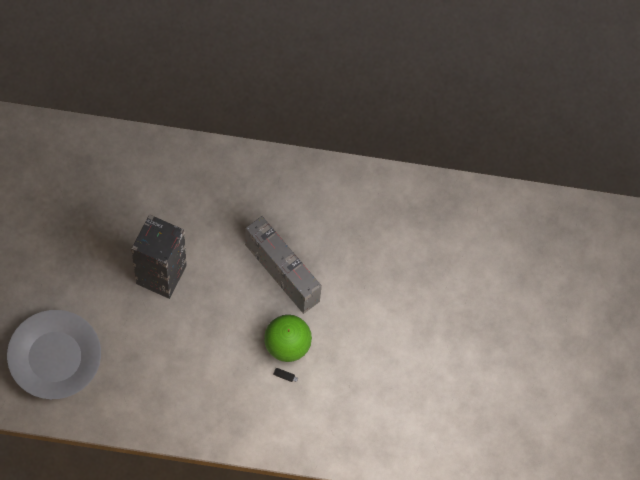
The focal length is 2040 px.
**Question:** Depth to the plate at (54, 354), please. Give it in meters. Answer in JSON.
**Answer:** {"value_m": 3.55}

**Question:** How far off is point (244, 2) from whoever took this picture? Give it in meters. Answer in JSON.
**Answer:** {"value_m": 4.50}

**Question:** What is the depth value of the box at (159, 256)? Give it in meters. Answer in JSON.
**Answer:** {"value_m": 3.43}

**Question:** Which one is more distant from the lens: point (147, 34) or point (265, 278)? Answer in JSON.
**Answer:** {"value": "point (147, 34)"}

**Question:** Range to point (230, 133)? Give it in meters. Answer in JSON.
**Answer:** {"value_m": 4.39}

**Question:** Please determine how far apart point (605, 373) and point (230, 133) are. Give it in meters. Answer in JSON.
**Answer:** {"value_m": 1.16}

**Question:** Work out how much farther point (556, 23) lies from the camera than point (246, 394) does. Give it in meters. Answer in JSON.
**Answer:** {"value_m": 0.96}

